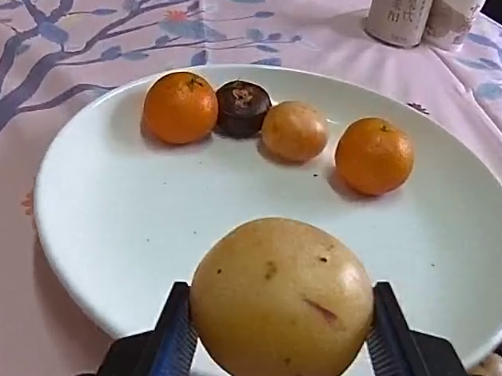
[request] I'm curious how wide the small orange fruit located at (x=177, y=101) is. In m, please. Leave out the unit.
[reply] 0.044
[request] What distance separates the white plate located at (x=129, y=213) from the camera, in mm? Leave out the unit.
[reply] 247
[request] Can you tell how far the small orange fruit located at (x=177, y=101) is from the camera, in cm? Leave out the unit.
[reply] 28.1
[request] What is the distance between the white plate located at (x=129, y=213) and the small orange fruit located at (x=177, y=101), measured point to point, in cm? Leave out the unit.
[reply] 7.4
